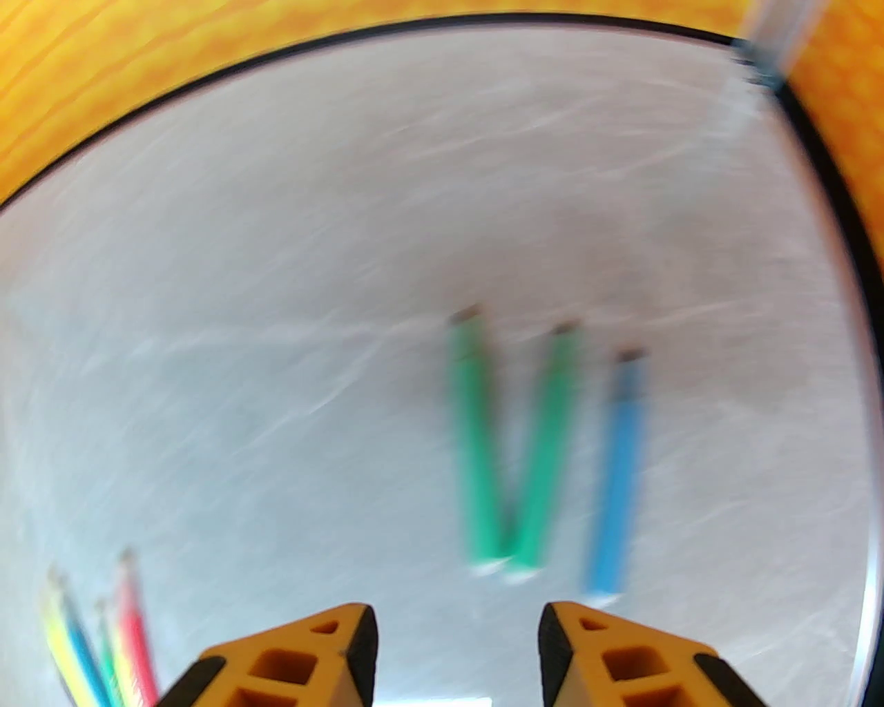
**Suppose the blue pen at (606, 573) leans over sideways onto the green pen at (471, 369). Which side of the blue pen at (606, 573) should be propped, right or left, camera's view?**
left

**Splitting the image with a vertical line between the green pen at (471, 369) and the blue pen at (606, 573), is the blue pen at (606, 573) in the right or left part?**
right

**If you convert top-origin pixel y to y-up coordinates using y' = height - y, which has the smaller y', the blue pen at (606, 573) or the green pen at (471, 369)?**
the blue pen

